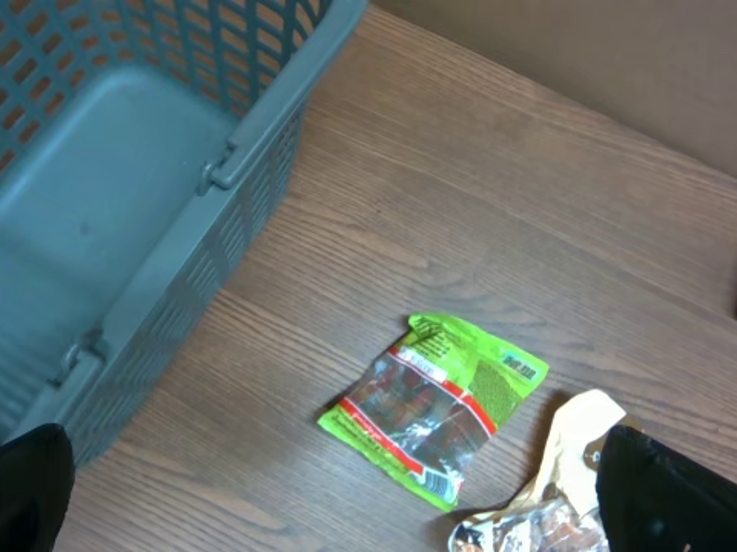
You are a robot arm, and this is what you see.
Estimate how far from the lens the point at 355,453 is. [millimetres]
467 millimetres
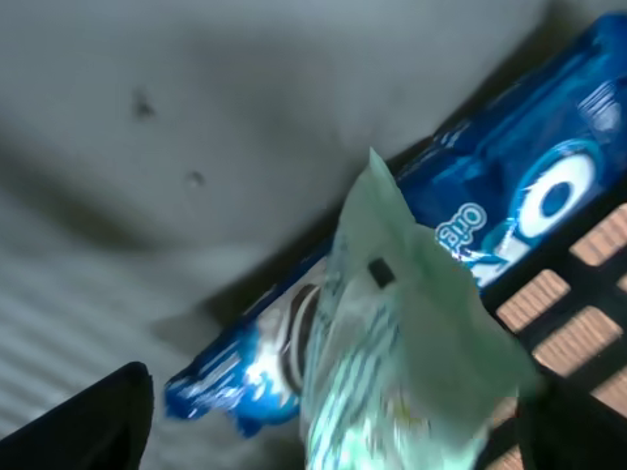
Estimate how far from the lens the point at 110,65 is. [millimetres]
143 millimetres
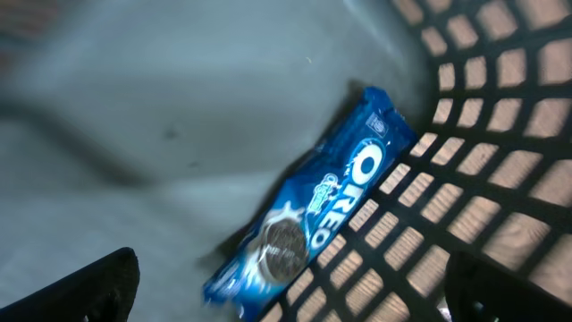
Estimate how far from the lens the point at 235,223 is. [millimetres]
229 millimetres
